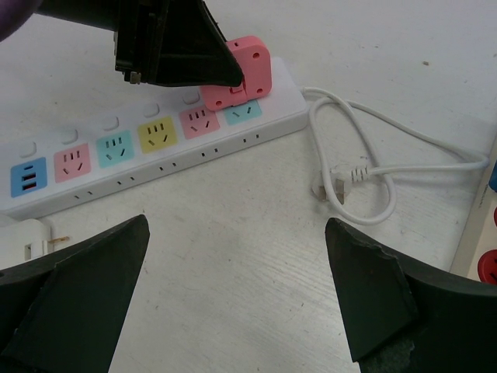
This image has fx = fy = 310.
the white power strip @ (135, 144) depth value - 0.29 metres
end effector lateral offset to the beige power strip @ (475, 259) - 0.17 metres right
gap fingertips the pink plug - 0.17 metres
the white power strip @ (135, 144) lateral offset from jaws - 0.10 metres left
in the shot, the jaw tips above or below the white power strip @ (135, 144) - below
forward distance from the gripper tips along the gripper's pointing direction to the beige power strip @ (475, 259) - 0.02 metres
